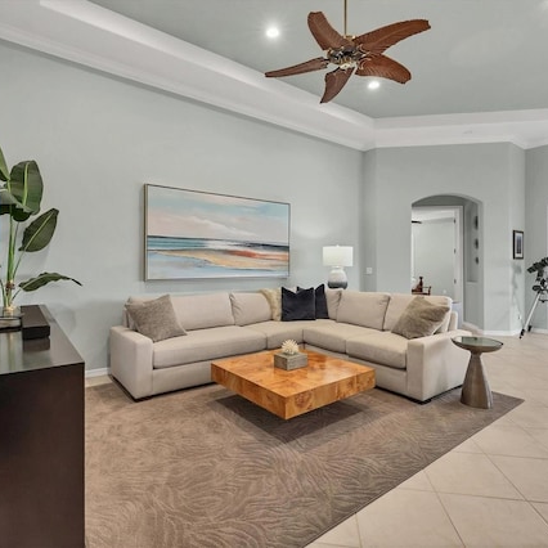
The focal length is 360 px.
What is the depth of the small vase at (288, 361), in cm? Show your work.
Edges: (273, 361), (307, 361)
Real size: about 28.5 cm
Size in pixels = 307 - 273 = 34 px
Distance = focal length * real size / size in pixels = 360 * 28.5 / 34 = 301.8 cm
